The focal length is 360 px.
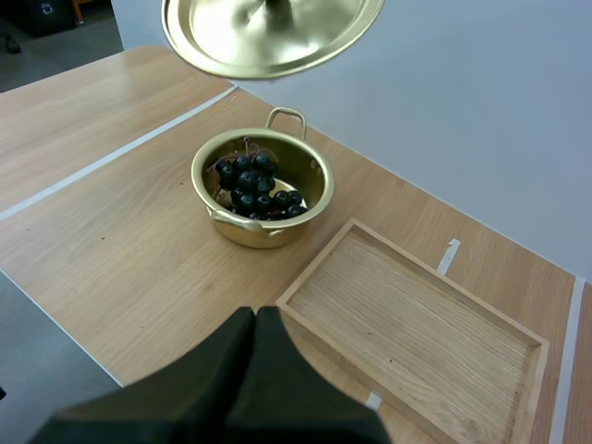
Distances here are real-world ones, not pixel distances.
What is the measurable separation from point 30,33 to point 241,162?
2.479m

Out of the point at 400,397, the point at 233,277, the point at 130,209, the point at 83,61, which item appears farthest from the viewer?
the point at 83,61

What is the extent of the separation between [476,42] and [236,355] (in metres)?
0.442

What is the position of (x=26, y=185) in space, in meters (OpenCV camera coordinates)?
(-0.338, -0.049, 0.442)

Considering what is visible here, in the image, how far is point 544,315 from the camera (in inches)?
17.30

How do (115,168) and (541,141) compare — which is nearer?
(541,141)

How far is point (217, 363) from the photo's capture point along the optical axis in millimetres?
75

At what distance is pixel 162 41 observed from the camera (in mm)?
694

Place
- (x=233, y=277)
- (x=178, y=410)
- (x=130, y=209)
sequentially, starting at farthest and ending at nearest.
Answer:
(x=130, y=209)
(x=233, y=277)
(x=178, y=410)

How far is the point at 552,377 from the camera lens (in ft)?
1.278

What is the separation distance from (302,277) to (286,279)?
0.031 metres

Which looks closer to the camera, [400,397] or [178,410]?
[178,410]

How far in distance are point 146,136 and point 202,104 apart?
117 mm

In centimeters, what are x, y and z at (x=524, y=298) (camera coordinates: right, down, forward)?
(28.5, 9.3, 45.2)

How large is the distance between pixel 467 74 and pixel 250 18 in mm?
279

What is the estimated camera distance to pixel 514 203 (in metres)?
0.481

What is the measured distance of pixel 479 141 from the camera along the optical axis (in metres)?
0.458

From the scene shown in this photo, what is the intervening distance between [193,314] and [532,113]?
43.5cm

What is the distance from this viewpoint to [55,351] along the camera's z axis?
1054 millimetres

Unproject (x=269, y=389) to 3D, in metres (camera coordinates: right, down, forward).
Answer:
(-0.005, 0.029, 0.064)

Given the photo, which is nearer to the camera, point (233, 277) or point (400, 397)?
point (400, 397)

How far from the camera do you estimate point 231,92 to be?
25.10 inches

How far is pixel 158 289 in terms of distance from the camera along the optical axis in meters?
0.383
